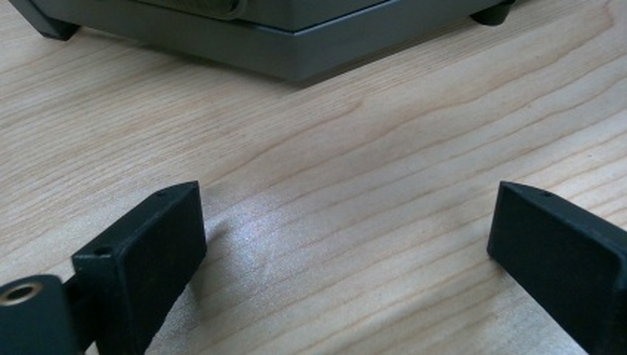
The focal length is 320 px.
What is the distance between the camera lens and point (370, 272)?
119 millimetres

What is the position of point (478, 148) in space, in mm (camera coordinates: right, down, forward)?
(73, -13, 142)

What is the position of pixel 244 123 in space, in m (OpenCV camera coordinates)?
(-0.032, -0.025, 0.148)

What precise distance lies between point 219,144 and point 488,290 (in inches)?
4.82

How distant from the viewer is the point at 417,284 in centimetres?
11.7

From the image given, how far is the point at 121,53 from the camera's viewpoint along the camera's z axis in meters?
0.167

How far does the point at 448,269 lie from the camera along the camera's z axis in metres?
0.119

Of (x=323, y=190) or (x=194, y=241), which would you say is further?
(x=323, y=190)

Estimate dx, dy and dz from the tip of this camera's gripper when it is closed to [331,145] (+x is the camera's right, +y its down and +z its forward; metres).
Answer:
(-0.001, -0.022, 0.029)

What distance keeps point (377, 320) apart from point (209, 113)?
4.50 inches

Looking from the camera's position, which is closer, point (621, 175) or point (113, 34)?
point (621, 175)

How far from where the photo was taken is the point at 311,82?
0.158 metres

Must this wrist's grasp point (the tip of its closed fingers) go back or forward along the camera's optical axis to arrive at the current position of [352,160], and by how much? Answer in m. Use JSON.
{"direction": "forward", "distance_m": 0.026}

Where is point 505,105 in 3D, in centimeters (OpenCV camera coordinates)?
(9.1, -3.4, 15.2)

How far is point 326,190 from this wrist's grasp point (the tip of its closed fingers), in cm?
2.1

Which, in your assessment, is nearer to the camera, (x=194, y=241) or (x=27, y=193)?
(x=194, y=241)

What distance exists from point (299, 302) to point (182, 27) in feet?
0.405

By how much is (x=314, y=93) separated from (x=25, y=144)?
0.133m

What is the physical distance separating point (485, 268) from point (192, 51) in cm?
15.5

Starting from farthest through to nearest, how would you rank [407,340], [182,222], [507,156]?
1. [507,156]
2. [407,340]
3. [182,222]

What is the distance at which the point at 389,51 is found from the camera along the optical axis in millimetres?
167

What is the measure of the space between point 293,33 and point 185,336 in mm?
117

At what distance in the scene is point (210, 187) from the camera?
0.135 meters

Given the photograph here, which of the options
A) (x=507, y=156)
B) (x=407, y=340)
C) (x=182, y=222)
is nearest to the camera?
(x=182, y=222)

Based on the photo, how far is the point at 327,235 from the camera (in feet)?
0.411

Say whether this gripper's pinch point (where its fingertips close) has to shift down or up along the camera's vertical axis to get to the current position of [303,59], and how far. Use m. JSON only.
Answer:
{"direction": "up", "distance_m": 0.057}

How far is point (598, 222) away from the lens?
0.237ft
